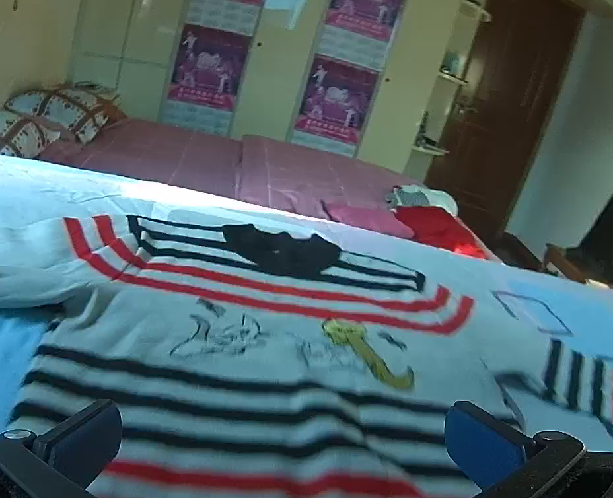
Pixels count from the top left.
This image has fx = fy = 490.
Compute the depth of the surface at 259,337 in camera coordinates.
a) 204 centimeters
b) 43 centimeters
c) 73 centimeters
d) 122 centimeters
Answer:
b
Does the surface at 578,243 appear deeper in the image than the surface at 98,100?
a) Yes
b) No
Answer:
a
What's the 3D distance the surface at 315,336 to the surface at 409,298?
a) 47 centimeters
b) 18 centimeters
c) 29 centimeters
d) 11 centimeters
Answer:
b
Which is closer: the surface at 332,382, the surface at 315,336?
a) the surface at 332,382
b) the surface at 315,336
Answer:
a
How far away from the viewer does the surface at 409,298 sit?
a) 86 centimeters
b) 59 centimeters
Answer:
b
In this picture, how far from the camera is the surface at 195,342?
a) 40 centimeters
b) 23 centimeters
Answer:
a
